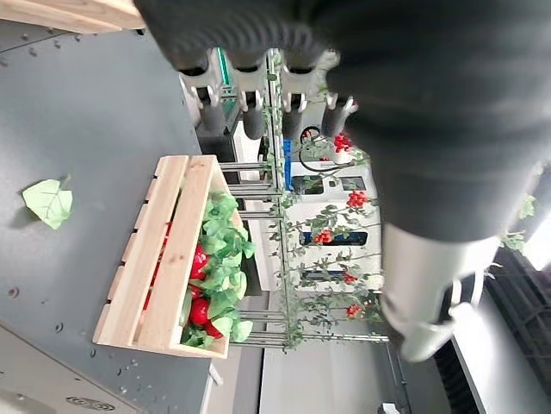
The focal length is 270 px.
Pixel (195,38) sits 70 millimetres from the camera.
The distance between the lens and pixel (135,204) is 527 millimetres.
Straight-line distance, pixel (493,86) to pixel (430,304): 53 millimetres.
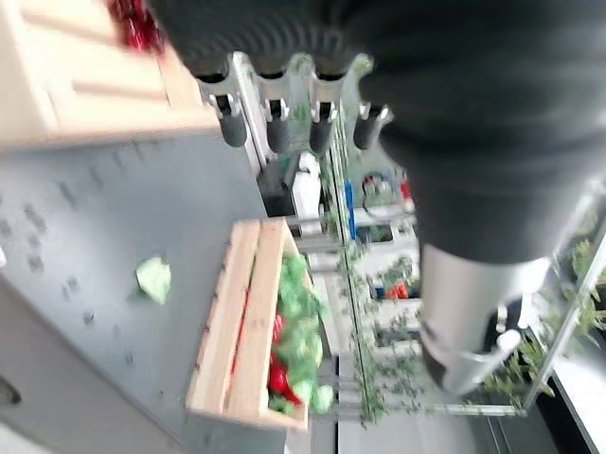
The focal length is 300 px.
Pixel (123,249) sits 390 millimetres from the camera.
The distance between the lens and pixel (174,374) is 460 millimetres.
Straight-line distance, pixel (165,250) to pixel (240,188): 364 millimetres.
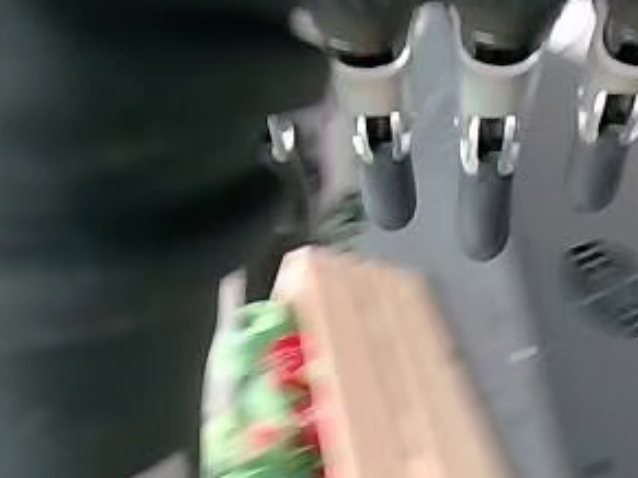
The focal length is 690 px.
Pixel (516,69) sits 143 millimetres from the camera.
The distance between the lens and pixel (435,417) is 511 millimetres.
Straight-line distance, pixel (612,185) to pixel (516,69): 43 millimetres.
